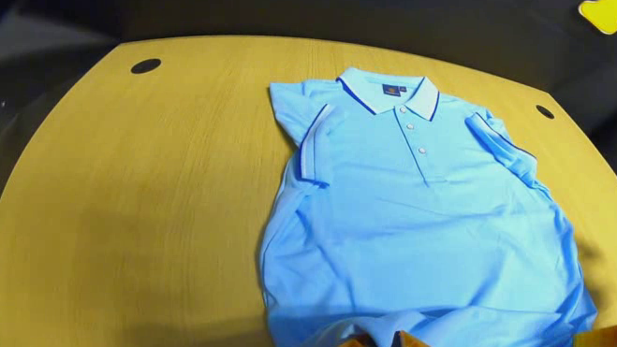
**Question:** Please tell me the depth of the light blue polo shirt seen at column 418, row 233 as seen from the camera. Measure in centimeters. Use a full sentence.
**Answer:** The light blue polo shirt seen at column 418, row 233 is at a depth of 26.9 cm.

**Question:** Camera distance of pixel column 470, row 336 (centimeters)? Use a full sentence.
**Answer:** Relative to the camera, pixel column 470, row 336 sits at a depth of 18.1 cm.

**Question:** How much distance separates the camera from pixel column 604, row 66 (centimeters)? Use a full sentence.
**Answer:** Measured from the camera, pixel column 604, row 66 is 45.7 cm away.

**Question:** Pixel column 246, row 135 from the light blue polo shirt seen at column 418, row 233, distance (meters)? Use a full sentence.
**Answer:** Taking depth into account, pixel column 246, row 135 and the light blue polo shirt seen at column 418, row 233 are 0.232 m apart.

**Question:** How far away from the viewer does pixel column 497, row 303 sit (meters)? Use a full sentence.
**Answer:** In this image, the depth of pixel column 497, row 303 is roughly 0.212 m.

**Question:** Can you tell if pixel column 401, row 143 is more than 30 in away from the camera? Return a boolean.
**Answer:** false

